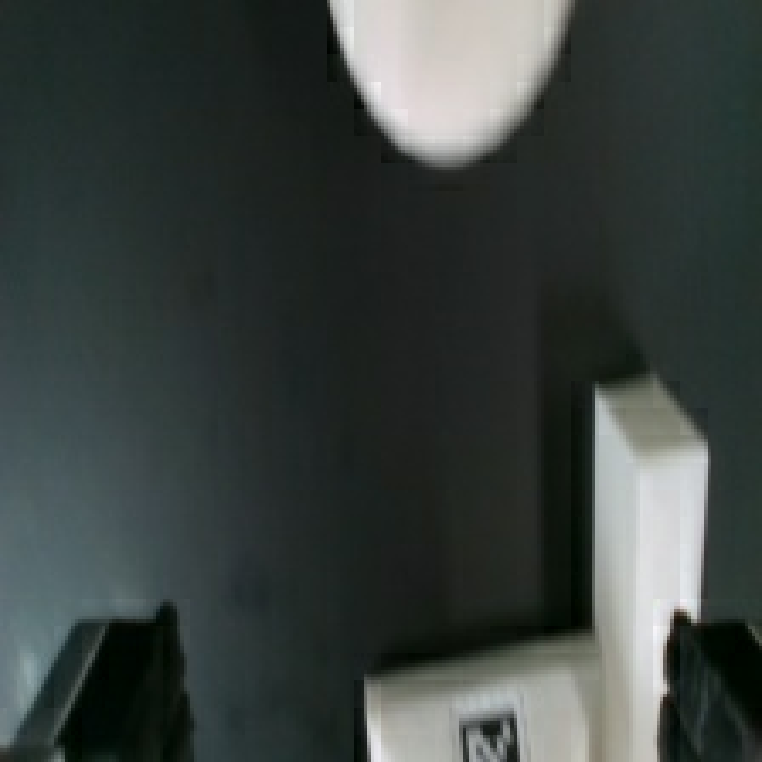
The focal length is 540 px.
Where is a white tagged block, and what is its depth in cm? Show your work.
Location: (651, 464)
Opposite edges: (597, 569), (699, 569)
Size in the image = 699 - 597 = 102 px
Physical size: about 3.2 cm
Distance from the camera = focal length * physical size / size in the image = 540 * 3.2 / 102 = 16.9 cm
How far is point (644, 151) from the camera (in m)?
0.168
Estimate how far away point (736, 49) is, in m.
0.164
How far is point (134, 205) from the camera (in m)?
0.162
